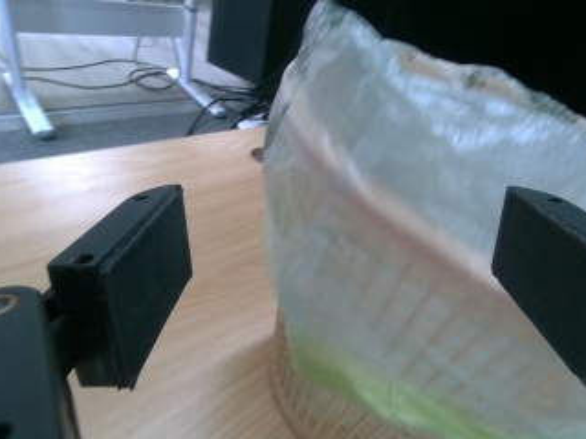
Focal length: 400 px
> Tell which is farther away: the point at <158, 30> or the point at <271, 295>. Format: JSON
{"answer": "point at <158, 30>"}
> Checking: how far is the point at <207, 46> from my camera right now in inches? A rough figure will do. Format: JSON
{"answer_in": 88}
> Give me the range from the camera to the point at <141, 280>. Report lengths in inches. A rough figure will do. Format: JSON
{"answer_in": 3}
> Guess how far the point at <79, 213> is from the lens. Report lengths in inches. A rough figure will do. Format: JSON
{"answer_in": 18}
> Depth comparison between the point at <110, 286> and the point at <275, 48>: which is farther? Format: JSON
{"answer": "point at <275, 48>"}
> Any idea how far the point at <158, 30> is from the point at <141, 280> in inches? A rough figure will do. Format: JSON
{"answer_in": 85}
